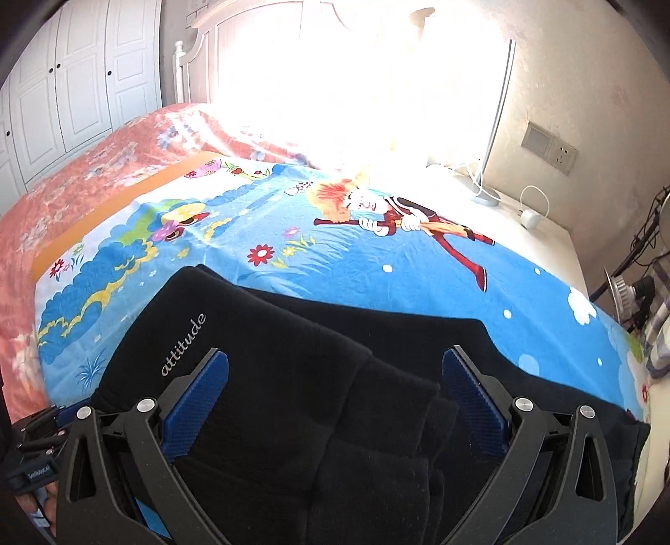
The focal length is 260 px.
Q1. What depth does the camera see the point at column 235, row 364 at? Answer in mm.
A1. Roughly 185 mm.

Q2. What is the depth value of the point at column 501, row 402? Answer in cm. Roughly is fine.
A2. Approximately 6 cm.

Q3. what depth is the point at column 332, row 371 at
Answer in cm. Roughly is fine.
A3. I'd say 19 cm.

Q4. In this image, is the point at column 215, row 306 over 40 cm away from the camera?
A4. no

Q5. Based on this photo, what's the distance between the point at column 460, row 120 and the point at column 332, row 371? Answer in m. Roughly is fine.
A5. approx 0.75 m

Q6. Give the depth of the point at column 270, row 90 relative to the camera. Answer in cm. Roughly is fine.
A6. Maybe 79 cm.

